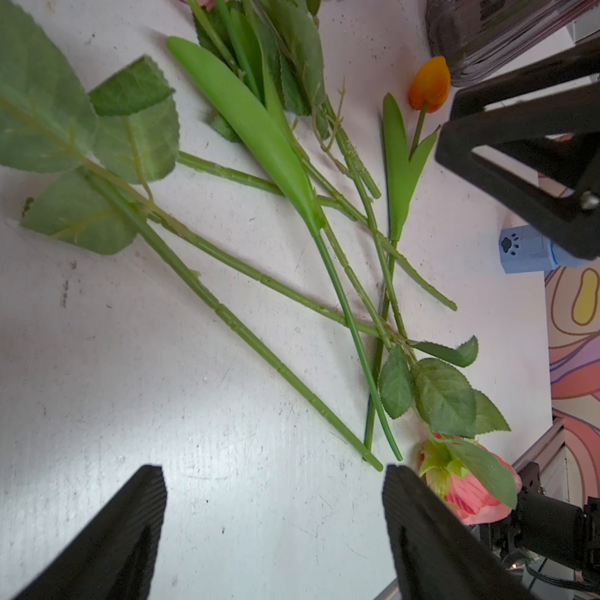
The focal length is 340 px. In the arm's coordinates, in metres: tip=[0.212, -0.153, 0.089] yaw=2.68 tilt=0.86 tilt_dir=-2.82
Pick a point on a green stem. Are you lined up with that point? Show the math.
Green stem: at (121, 205)
Going straight down, the gripper lands at: (164, 425)
Error right in the image ≈ -0.028 m
Error up in the image ≈ 0.086 m
Image right, in the arm's axes = (cos(yaw), sin(yaw)) = (cos(2.68), sin(2.68)) = (-0.895, 0.445)
Image up, in the arm's axes = (-sin(yaw), cos(yaw)) = (-0.445, -0.895)
Move = error right · image right + error up · image up = -0.028 · (-0.895, 0.445) + 0.086 · (-0.445, -0.895) = (-0.013, -0.089) m
New position = tip + move = (0.212, -0.153) + (-0.013, -0.089) = (0.199, -0.242) m
Distance to move = √((-0.013)² + (-0.089)²) = 0.090 m
Lined up (within 0.02 m)? 0.090 ≥ 0.02, so no
